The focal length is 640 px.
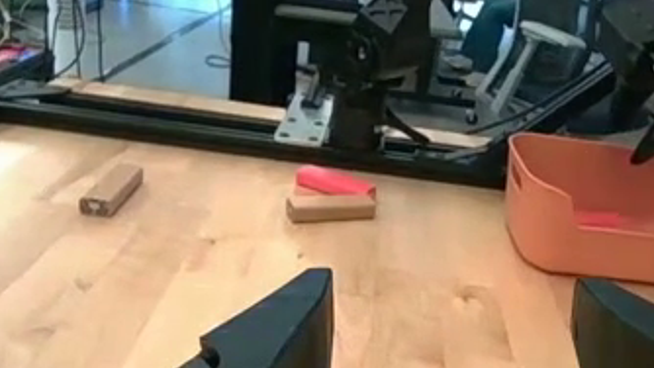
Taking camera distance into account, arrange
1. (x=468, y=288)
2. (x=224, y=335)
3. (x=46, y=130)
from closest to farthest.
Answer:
(x=224, y=335) → (x=468, y=288) → (x=46, y=130)

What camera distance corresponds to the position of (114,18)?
446.1 centimetres

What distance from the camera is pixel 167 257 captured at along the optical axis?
1.570 ft

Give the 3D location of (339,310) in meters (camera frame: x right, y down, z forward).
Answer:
(0.010, 0.086, 0.433)

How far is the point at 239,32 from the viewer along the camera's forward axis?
1228mm

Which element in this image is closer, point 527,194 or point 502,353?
point 502,353

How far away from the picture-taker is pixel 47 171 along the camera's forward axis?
0.59m

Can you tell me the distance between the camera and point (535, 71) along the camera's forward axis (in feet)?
7.64

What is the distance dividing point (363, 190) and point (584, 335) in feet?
1.61

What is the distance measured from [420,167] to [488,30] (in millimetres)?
2795

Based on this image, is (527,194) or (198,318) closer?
(198,318)

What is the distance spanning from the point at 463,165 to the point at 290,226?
22.0 cm

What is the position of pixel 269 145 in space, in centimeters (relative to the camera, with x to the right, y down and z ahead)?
(-5.8, -3.9, 67.3)

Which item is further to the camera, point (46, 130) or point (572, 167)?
point (46, 130)

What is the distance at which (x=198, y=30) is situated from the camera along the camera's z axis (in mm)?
4651

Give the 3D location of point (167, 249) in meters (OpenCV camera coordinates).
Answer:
(-0.116, 0.049, 0.488)

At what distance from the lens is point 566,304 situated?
0.47 metres

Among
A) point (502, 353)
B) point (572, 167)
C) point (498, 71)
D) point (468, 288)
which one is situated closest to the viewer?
point (502, 353)

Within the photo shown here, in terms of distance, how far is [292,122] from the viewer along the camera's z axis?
0.72 metres

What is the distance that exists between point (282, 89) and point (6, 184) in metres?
0.77

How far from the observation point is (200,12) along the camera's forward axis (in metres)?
4.96

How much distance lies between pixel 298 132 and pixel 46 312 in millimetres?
351

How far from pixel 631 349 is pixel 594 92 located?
593 mm
